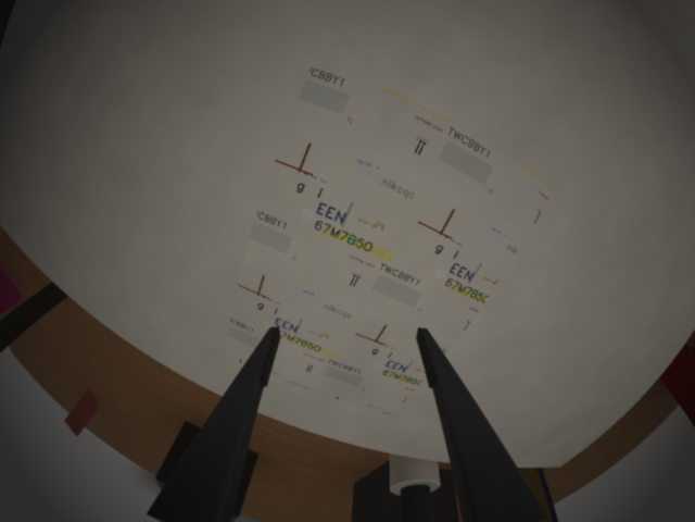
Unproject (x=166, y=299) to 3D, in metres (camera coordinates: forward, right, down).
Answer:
(0.262, -0.197, 0.042)

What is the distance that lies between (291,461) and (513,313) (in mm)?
1892

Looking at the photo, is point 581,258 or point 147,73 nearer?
point 147,73

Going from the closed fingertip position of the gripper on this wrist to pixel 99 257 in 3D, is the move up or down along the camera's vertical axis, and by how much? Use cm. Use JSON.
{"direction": "up", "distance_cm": 4.8}

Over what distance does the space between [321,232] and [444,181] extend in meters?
0.101

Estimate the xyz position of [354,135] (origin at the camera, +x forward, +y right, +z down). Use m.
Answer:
(0.185, 0.005, -0.088)

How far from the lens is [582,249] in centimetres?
20.1

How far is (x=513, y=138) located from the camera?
17.3cm

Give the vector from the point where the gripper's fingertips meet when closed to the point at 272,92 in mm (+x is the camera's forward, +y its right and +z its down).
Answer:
(11, -56, -165)

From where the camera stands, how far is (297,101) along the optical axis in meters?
0.177

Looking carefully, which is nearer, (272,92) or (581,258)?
(272,92)

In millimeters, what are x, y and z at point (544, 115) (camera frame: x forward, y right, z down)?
(161, 153, -113)

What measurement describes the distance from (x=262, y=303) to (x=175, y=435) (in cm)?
229.4

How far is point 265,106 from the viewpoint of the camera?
0.589 feet

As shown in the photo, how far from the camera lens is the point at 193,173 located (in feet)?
0.669

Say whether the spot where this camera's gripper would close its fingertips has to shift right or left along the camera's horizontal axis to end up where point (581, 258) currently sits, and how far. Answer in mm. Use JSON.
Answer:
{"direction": "right", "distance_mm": 223}

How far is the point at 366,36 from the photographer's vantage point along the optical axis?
15.4 centimetres

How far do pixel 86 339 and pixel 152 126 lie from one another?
2071mm

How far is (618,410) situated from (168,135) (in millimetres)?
798

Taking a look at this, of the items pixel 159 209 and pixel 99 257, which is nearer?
pixel 159 209

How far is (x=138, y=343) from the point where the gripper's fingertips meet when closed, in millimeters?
327

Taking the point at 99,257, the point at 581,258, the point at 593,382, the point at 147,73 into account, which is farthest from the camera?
the point at 593,382

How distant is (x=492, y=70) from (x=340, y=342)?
0.871 ft

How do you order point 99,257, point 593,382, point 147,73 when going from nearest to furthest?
1. point 147,73
2. point 99,257
3. point 593,382

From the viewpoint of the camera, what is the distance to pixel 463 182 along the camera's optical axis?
191mm

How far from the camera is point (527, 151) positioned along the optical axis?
0.175m

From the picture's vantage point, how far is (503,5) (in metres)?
0.128
